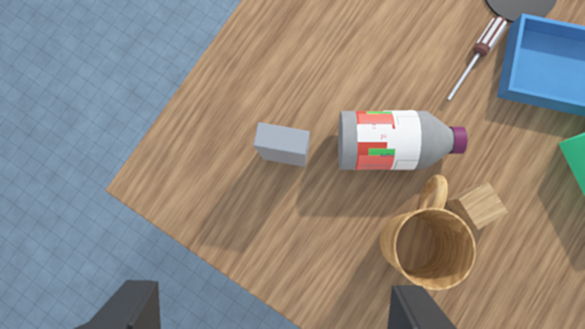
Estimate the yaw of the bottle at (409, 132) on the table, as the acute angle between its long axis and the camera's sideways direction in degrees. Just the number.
0

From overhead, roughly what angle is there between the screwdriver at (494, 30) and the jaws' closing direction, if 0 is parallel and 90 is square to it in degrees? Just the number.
57

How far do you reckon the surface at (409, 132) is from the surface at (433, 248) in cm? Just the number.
13.8

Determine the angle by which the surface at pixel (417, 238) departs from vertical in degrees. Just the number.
90

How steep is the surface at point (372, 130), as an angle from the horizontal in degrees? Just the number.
8

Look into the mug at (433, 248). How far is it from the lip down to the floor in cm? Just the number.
9.1

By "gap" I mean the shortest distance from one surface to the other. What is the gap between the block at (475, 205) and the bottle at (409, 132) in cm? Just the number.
3.8

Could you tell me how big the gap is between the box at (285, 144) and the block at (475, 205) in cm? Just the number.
16.6

